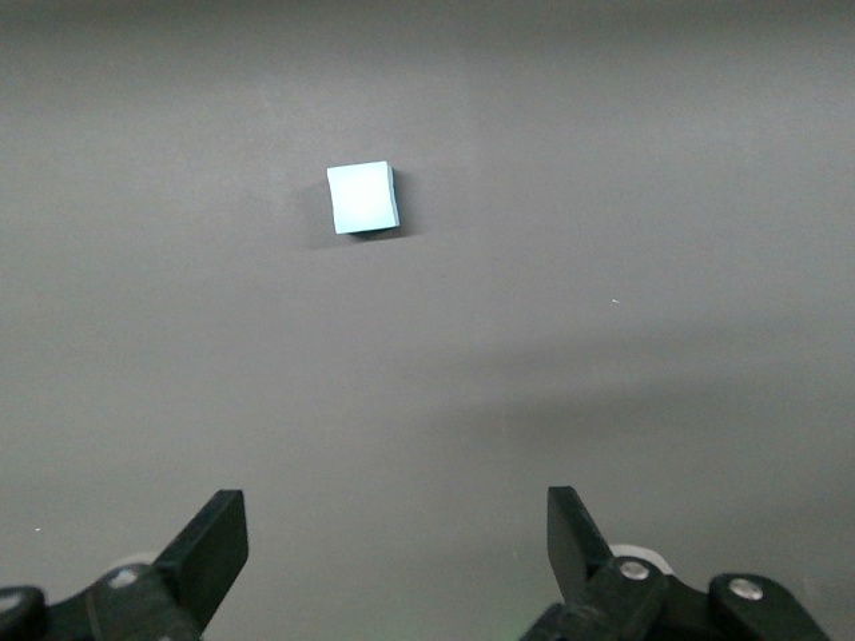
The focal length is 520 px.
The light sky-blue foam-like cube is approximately 6 cm in width.
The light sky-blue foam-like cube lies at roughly 51 cm from the camera.
